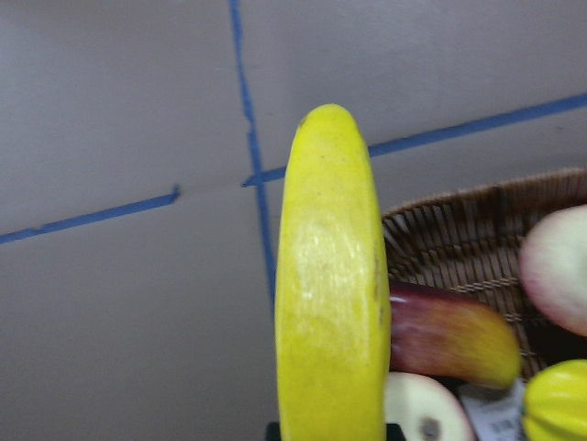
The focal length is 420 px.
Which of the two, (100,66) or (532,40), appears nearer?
(532,40)

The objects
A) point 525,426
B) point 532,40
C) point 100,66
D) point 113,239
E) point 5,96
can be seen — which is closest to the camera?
point 525,426

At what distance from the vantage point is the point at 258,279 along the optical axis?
376 mm

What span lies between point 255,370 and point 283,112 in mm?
230

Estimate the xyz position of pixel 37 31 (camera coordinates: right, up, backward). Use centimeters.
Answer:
(-30.5, 22.2, -49.9)

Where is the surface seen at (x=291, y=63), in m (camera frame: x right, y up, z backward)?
(-0.003, 0.143, -0.391)

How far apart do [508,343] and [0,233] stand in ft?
1.693

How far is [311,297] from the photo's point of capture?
120 mm

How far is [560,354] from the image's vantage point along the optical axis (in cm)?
28.3

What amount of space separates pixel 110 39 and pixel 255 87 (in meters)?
0.189

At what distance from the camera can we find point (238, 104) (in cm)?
40.3

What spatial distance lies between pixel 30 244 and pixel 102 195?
0.105 meters

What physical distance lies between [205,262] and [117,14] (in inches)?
11.62

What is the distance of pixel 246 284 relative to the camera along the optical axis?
379mm

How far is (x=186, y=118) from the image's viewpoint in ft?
1.376

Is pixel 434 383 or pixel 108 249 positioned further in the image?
pixel 108 249

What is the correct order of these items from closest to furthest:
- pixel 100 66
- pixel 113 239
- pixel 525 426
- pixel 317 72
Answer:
pixel 525 426 < pixel 317 72 < pixel 113 239 < pixel 100 66

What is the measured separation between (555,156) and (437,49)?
0.126 meters

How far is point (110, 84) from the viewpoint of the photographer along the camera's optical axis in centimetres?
45.4

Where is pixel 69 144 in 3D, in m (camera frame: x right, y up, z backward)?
(-0.246, 0.081, -0.462)

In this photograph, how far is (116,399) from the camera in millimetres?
406

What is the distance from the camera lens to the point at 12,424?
44.1cm
